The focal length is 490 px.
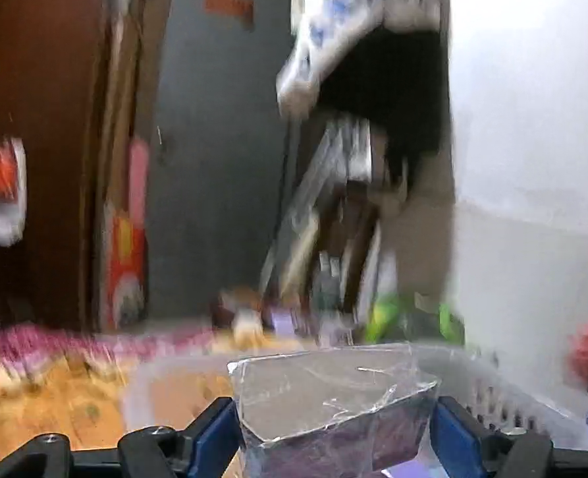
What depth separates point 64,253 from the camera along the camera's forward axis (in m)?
2.135

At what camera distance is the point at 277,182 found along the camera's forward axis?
278.9cm

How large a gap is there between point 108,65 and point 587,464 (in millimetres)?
2682

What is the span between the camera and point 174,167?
2.560 m

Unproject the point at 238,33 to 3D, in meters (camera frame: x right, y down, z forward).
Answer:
(-0.316, -1.130, 2.525)

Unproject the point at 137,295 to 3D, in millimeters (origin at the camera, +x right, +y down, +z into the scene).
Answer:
(-823, 278, 2467)

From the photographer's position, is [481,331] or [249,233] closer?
[481,331]

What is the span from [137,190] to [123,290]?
535mm

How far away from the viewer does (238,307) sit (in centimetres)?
171.7

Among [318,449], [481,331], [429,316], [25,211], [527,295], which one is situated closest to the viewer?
[318,449]

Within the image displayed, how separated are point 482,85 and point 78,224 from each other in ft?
5.920

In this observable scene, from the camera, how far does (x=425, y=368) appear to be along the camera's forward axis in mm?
397

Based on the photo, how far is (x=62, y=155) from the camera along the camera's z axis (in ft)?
6.775

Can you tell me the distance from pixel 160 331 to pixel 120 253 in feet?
1.540

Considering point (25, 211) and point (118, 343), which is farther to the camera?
point (25, 211)

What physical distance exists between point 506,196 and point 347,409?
3.491 ft

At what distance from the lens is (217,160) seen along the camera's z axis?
103.87 inches

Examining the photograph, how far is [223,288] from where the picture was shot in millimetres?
2737

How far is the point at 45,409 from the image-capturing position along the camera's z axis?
0.852 meters

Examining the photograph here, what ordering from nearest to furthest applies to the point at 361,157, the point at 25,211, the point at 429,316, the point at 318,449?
the point at 318,449
the point at 429,316
the point at 361,157
the point at 25,211

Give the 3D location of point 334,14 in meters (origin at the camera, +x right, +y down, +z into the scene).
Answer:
(0.088, -0.549, 1.106)

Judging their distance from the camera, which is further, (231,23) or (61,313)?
(231,23)

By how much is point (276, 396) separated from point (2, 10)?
8.096ft
